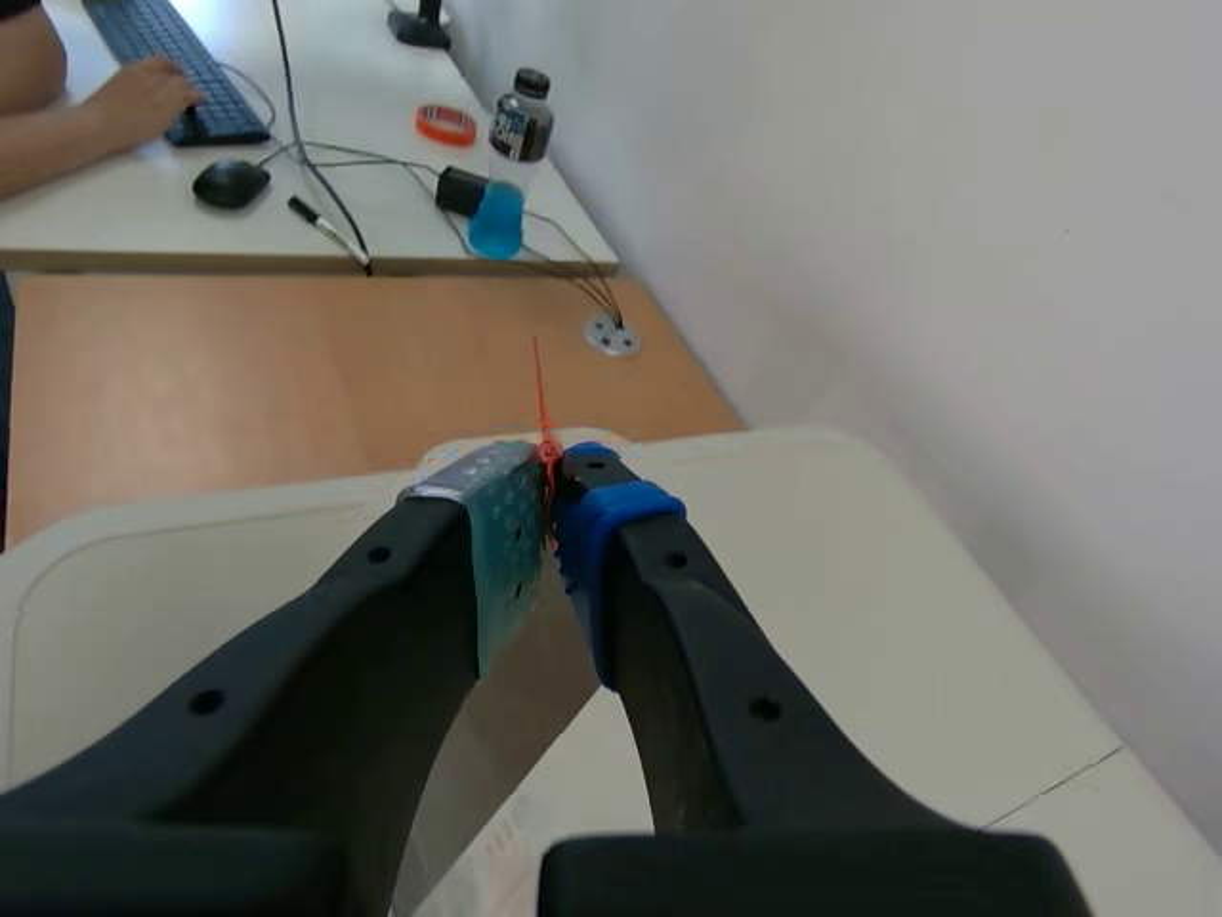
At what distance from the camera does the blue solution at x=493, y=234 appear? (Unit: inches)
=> approximately 36.9 inches
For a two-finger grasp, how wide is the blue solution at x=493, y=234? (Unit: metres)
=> approximately 0.062 metres
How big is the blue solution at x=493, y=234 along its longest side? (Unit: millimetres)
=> approximately 92 millimetres
